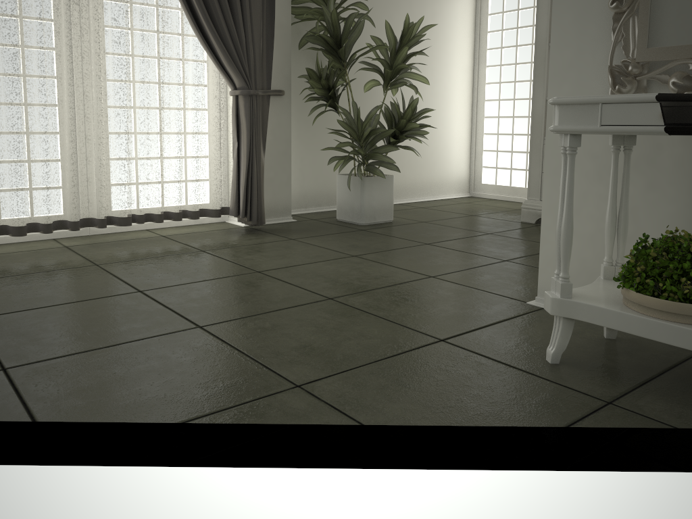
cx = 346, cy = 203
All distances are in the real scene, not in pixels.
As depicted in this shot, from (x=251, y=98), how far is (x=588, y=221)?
2.33 metres

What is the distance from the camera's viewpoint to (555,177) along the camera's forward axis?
7.67ft

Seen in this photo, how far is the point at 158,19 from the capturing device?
3.65 metres

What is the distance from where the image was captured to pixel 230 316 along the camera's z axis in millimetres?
2243

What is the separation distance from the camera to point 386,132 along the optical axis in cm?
420

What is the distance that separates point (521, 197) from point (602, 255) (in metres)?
3.68

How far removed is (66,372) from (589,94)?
199cm

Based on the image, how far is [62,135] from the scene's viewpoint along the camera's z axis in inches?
136

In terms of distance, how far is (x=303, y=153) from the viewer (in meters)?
4.92

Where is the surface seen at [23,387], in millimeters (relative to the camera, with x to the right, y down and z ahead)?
(-877, 501, 1621)

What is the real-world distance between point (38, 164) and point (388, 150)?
2.23 metres

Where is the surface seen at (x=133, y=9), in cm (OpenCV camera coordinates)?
(-129, -118, 363)

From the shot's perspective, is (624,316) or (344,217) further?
(344,217)

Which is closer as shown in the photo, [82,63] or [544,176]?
[544,176]

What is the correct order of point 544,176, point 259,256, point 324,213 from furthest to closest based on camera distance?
1. point 324,213
2. point 259,256
3. point 544,176

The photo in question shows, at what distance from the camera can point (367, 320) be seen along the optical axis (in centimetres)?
221

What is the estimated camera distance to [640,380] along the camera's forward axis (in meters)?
1.70

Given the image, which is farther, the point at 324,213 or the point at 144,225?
the point at 324,213

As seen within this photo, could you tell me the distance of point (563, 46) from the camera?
2.27 meters

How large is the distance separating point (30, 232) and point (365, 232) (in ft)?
6.74

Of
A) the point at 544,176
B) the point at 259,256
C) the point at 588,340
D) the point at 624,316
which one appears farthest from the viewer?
the point at 259,256

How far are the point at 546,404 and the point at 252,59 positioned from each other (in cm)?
297

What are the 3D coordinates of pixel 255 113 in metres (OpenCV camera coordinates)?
(-0.60, -0.59, 3.94)
